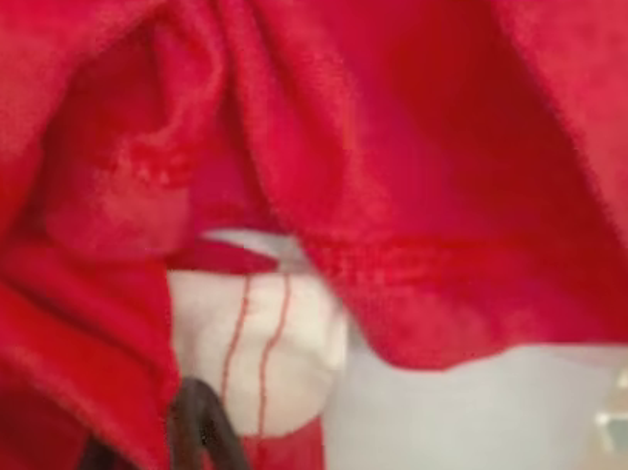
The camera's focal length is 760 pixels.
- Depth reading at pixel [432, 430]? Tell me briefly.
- 4.8 inches from the camera.
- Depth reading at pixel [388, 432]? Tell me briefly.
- 4.8 inches from the camera.
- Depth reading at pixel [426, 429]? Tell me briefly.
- 4.8 inches from the camera.
